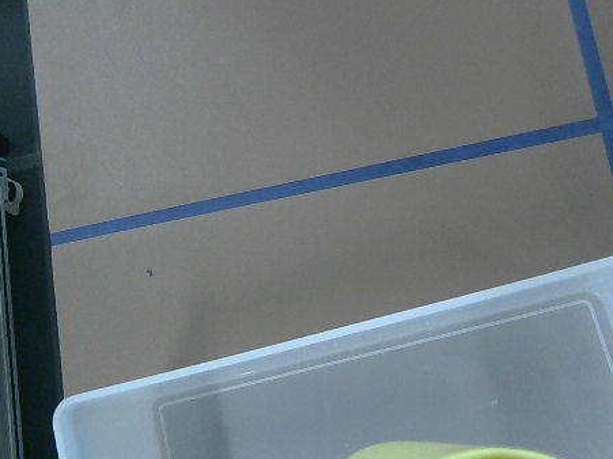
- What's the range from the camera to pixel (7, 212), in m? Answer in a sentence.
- The range from the camera to pixel (7, 212) is 1.411 m.
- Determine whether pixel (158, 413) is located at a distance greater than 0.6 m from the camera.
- no
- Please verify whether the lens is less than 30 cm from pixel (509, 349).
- no
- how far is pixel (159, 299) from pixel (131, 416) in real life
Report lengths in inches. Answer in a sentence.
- A string stretched from pixel (131, 416) to pixel (159, 299) would measure 3.3 in.
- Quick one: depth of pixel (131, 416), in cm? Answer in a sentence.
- Measured from the camera, pixel (131, 416) is 43.4 cm away.
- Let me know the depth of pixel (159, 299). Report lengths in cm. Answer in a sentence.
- Pixel (159, 299) lies at roughly 44.8 cm from the camera.
